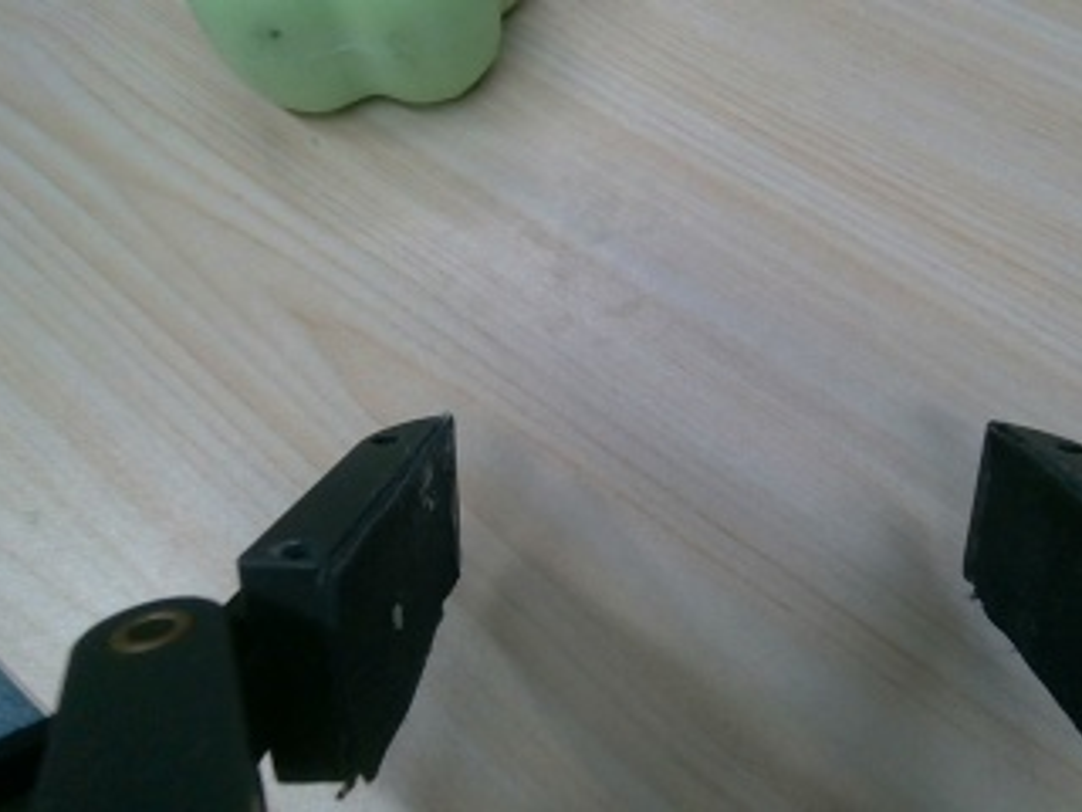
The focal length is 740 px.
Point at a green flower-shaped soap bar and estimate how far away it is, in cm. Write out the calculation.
Position in the image: (322, 52)
Endpoints: (221, 55), (495, 55)
Apparent size = 495 - 221 = 274 px
Actual size ~ 4.7 cm
Depth = focal length * actual size / apparent size = 740 * 4.7 / 274 = 12.7 cm
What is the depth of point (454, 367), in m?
0.125
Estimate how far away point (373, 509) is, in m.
0.069
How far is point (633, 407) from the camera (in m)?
0.122
